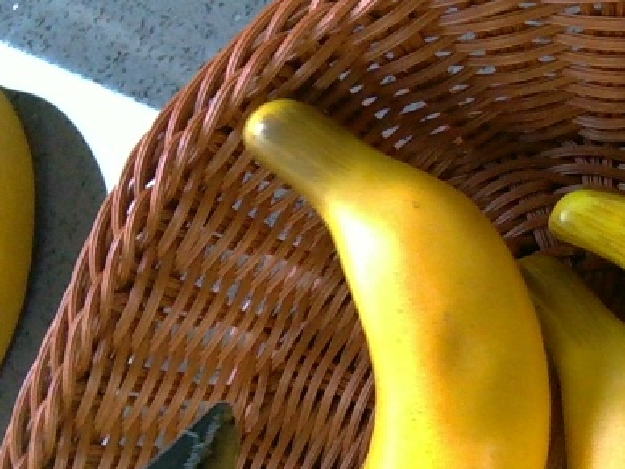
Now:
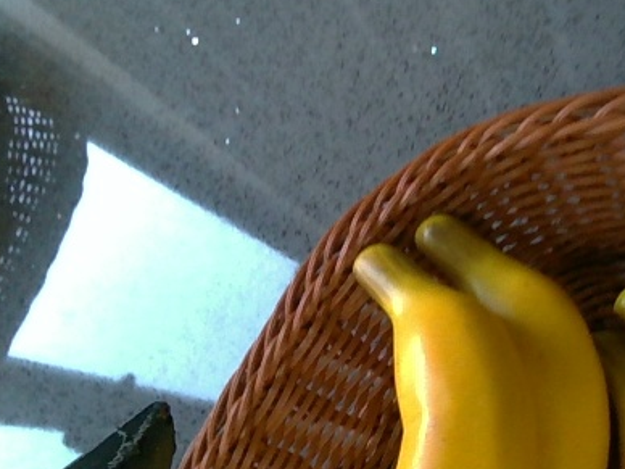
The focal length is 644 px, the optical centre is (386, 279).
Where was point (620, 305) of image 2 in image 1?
[560, 222]
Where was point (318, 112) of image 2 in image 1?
out of view
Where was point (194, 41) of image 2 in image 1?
out of view
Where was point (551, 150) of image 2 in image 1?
out of view
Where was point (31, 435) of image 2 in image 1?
out of view
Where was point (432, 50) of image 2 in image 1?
out of view
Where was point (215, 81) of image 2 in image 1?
out of view
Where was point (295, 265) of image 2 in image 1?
hidden
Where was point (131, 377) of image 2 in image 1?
out of view
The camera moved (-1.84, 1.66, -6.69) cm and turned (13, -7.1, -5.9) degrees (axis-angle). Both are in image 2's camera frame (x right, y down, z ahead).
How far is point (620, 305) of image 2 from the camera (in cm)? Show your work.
In image 1: (560, 222)
Lens distortion: small
Corrected for the turn = (560, 222) rotated by (-13, 7.1, 5.9) degrees = (649, 393)
Parallax in y = 393 - 305 = 88 px
Pixels from centre = 393 - 279 = 114 px
Depth = (focal length × move down - pixels from centre × move ahead) / parallax = (644 × 1.66 - 114 × (-6.69)) / 88 = (1069.04 - (-762.66)) / 88 = 1831.7 / 88 = 20.8 cm
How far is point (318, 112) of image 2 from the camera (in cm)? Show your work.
In image 1: out of view, so can't triangulate
Estimated depth ≈ 34.2 cm
